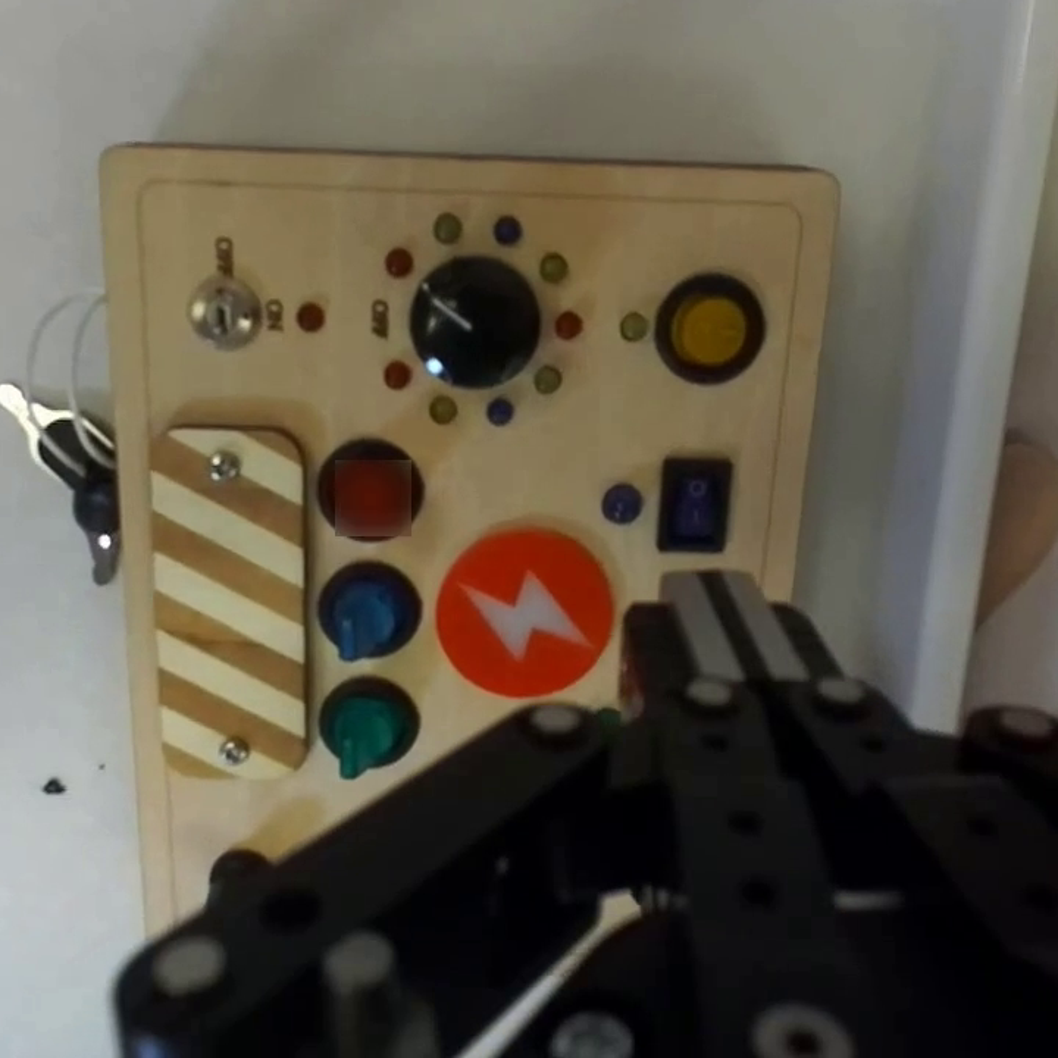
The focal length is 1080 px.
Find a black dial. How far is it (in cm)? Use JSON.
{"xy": [475, 324], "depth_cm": 21.5}
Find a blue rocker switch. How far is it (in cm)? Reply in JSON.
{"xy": [694, 506], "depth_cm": 23.6}
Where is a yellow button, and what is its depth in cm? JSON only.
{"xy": [711, 332], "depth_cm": 22.5}
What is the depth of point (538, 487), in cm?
23.5
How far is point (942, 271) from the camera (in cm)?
24.3
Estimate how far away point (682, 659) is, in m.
0.145
